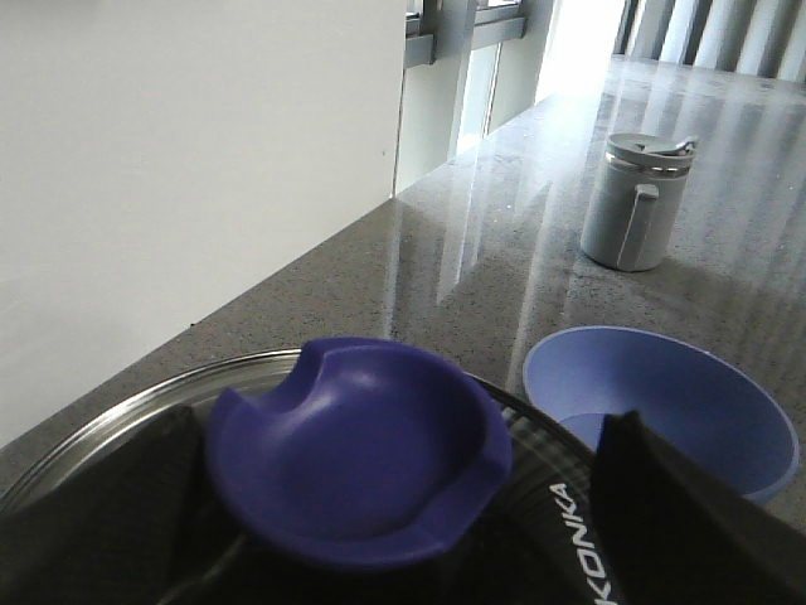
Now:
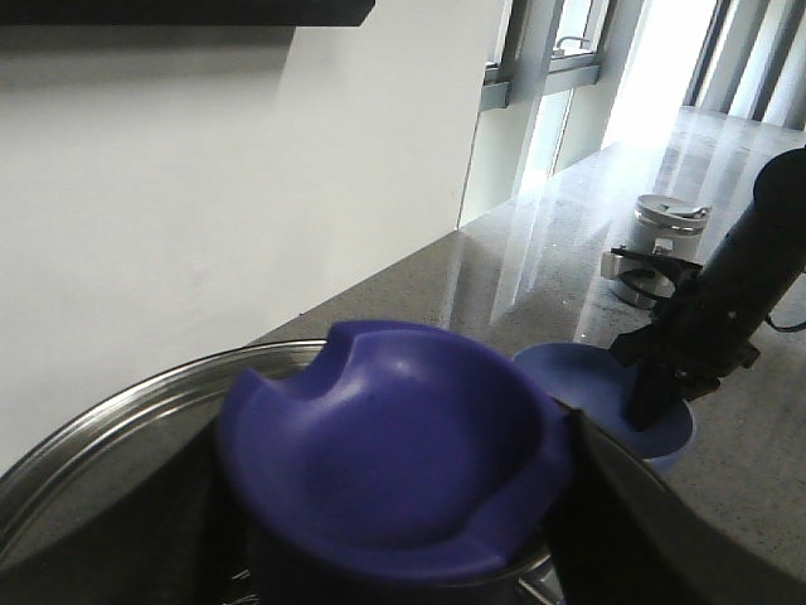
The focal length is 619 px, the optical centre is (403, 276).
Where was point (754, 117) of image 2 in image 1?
[686, 62]
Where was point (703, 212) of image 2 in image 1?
[687, 148]
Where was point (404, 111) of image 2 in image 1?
[310, 41]
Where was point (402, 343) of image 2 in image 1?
moved
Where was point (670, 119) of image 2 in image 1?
[602, 67]
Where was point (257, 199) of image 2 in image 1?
[93, 167]
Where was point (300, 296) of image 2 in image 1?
[189, 301]
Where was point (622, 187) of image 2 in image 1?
[570, 136]
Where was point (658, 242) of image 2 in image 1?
[640, 189]
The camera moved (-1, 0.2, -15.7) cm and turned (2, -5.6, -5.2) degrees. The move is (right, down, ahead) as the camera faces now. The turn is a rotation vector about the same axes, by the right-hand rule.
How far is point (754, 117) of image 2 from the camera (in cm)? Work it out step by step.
In image 1: (686, 62)
Lens distortion: small
With the camera's turn undone = (686, 62) rotated by (-2, 5.6, 5.2) degrees = (778, 106)
Parallax in x = 778 − 754 = 24 px
Pixels from centre = 778 − 403 = 375 px
Depth = (focal length × move right − pixels from centre × move ahead) / parallax = (619 × (-1) − 375 × (-15.7)) / 24 = (-619 − (-5887.5)) / 24 = 5268.5 / 24 = 219.5 cm
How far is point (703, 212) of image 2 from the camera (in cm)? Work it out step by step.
In image 1: (687, 148)
Lens distortion: small
With the camera's turn undone = (687, 148) rotated by (-2, 5.6, 5.2) degrees = (772, 194)
Parallax in x = 772 − 703 = 69 px
Pixels from centre = 772 − 403 = 369 px
Depth = (focal length × move right − pixels from centre × move ahead) / parallax = (619 × (-1) − 369 × (-15.7)) / 69 = (-619 − (-5793.3)) / 69 = 5174.3 / 69 = 75.0 cm
